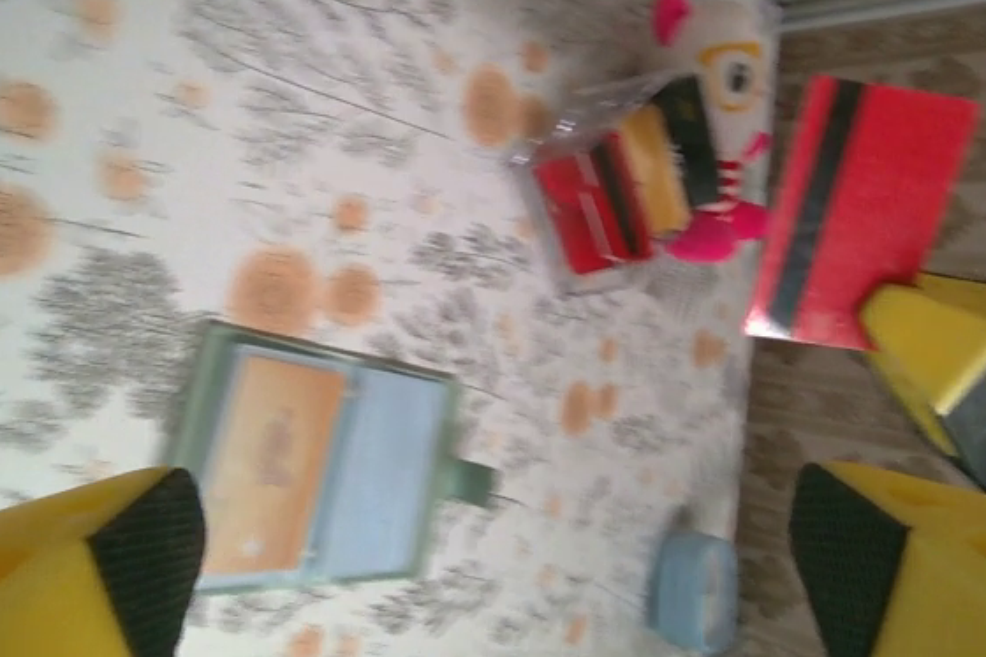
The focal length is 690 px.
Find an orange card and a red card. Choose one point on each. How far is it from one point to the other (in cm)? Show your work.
Orange card: pixel (275, 434), depth ≈ 29.0 cm
Red card: pixel (877, 152), depth ≈ 21.1 cm
Gap across the image ≈ 23.7 cm
Depth gap = 29.0 − 21.1 = 7.9 cm
Straight-line distance = √(gap across the image² + depth gap²) = √(23.7² + 7.9²) = 25.0 cm
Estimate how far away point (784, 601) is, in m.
0.743
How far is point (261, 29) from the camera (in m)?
0.284
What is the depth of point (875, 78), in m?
0.776
